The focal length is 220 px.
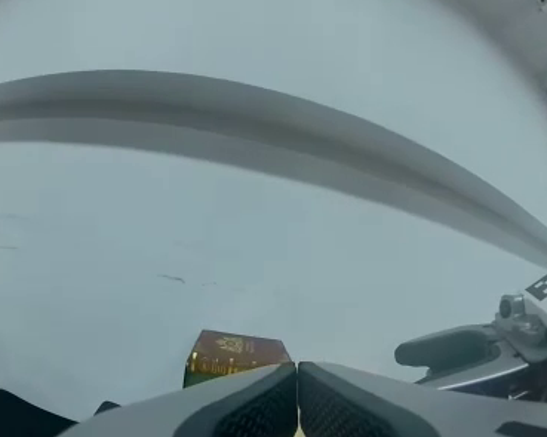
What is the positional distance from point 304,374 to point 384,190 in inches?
29.90

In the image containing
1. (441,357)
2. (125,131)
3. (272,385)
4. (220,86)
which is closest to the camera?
(272,385)

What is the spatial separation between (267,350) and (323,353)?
220 millimetres

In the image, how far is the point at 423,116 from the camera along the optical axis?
0.614 meters

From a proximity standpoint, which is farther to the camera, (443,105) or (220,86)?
(443,105)

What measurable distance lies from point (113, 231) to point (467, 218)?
4.315 feet

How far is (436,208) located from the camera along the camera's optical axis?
76.4 centimetres

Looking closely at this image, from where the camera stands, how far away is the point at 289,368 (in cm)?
9.1

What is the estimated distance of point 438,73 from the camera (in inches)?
27.25

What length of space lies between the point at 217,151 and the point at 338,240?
44.5cm

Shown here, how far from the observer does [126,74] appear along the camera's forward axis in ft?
1.669

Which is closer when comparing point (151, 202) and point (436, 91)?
point (151, 202)

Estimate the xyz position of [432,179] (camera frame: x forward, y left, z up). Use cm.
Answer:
(75.6, -60.5, 17.0)

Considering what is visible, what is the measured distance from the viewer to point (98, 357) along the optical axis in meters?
0.472

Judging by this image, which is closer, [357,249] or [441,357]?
[441,357]

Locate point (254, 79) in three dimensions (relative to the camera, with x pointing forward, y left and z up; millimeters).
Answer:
(534, 51, 350)

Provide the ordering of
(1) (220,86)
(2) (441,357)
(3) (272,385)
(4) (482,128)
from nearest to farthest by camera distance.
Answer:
(3) (272,385)
(2) (441,357)
(1) (220,86)
(4) (482,128)

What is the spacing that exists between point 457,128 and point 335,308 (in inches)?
30.23

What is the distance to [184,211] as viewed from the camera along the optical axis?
600mm

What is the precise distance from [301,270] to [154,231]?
0.420 meters

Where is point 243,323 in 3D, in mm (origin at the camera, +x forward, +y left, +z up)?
(565, 85, -284)

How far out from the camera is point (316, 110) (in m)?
0.579

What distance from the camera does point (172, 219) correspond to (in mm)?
590
